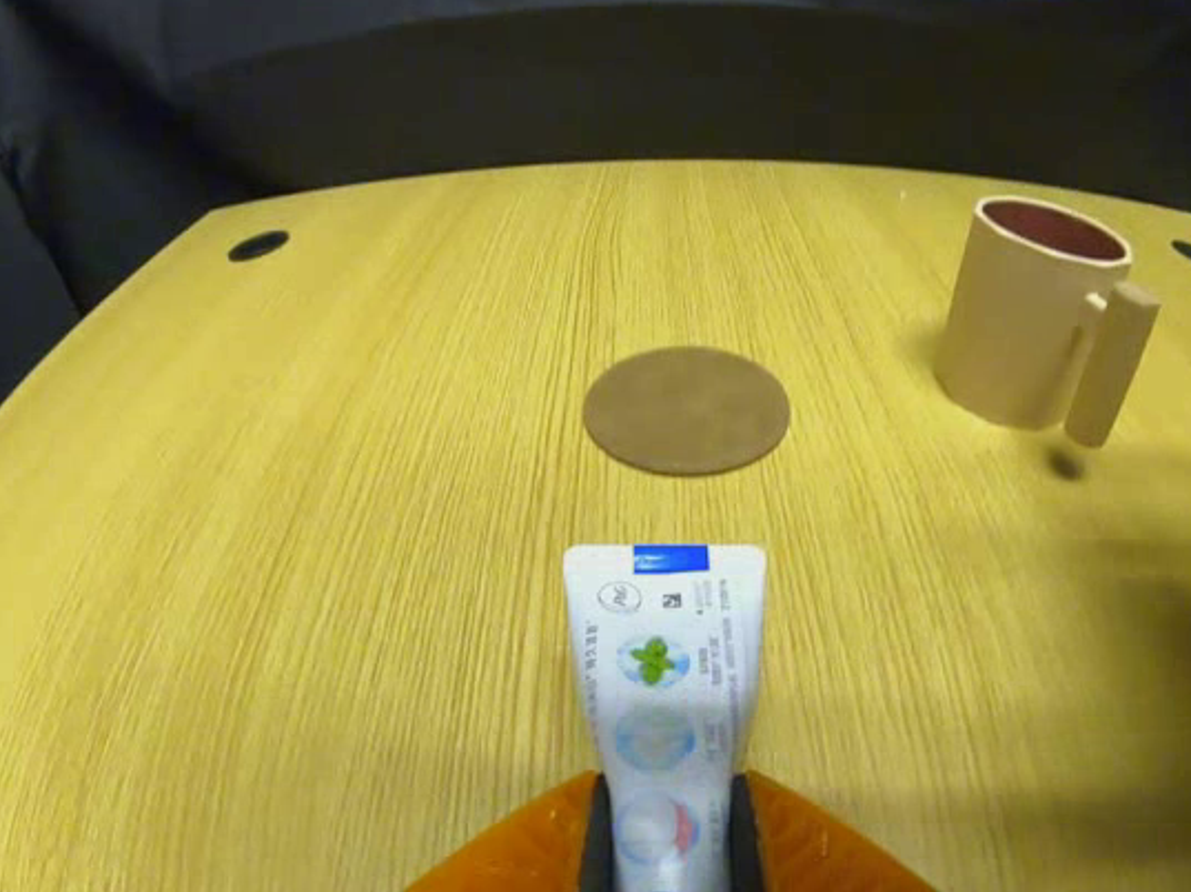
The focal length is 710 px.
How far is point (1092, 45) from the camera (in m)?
0.431
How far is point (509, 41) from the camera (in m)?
0.438
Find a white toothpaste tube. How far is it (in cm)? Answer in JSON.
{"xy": [662, 600], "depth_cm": 14.6}
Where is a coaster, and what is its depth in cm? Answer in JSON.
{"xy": [681, 411], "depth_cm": 30.8}
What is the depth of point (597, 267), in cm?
41.0
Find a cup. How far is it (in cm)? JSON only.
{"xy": [1047, 327], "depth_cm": 26.7}
